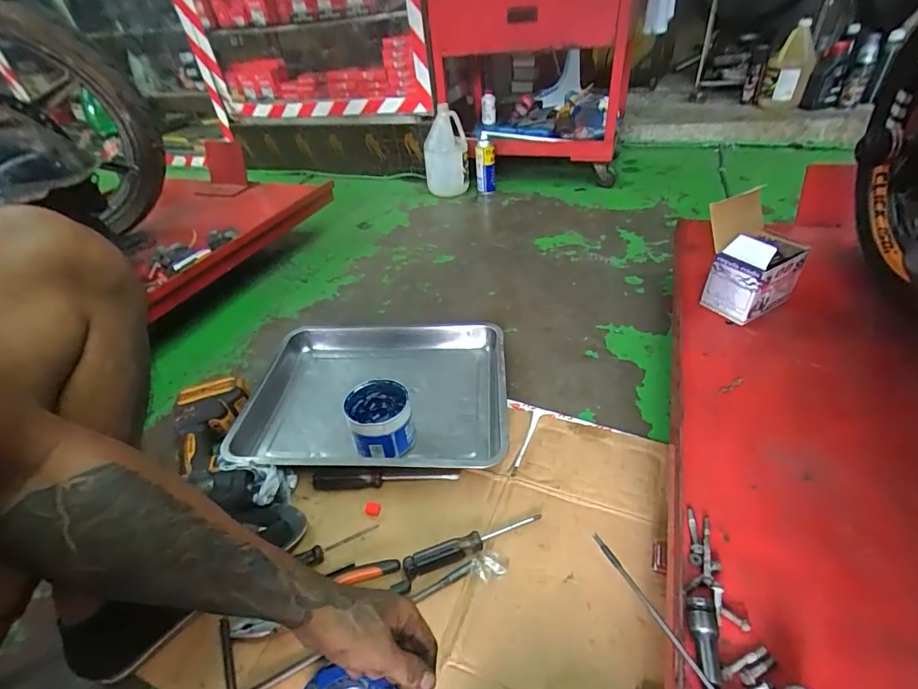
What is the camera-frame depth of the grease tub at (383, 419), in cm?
69.7
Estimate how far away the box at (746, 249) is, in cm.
67.9
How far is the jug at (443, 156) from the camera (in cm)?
155.5
